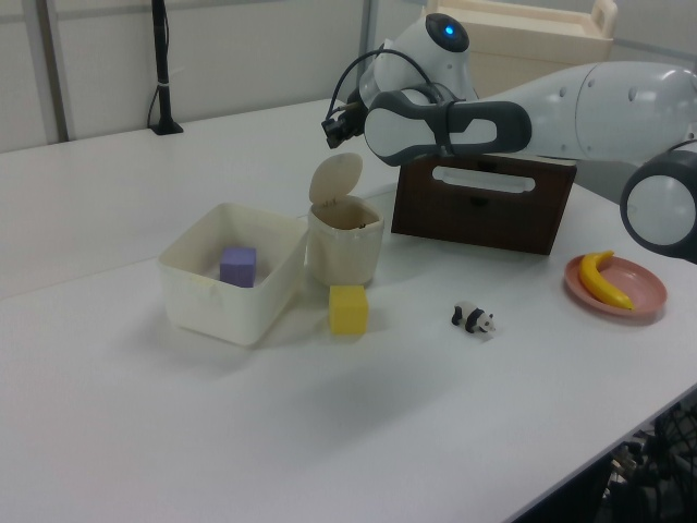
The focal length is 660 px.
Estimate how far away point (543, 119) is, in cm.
75.0
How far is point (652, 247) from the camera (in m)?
0.645
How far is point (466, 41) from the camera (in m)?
0.912
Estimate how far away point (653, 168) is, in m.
0.630
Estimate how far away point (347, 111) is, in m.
1.078
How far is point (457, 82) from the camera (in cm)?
91.2
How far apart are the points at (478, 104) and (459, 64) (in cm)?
14.2
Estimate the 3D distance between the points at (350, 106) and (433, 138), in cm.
27.3
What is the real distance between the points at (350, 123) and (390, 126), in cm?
23.5
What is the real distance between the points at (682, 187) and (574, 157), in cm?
17.8
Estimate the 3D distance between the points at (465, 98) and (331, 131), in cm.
26.1
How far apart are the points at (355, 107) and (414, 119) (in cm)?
23.0
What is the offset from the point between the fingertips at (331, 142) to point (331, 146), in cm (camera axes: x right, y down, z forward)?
0.0, 0.9, -0.8
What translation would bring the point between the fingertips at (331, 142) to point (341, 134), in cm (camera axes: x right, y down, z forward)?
1.8, -0.3, -5.9
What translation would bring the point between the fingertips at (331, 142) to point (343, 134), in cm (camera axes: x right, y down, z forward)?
2.2, -0.1, -6.5
